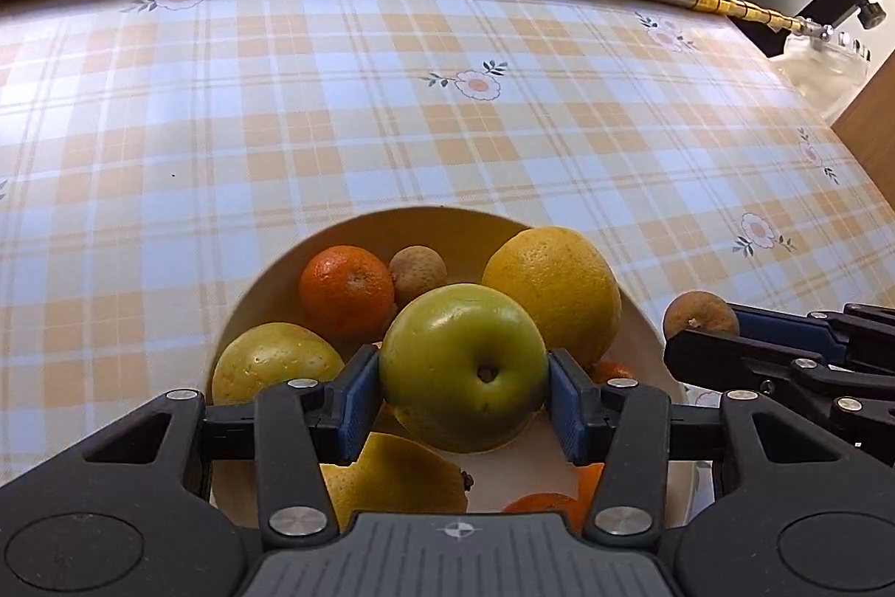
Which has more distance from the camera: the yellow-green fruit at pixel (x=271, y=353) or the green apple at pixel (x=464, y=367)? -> Looks like the yellow-green fruit.
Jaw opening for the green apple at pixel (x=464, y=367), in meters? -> I'd put it at 0.042 meters.
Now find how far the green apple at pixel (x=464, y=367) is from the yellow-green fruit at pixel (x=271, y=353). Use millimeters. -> Roughly 74 millimeters in a straight line.
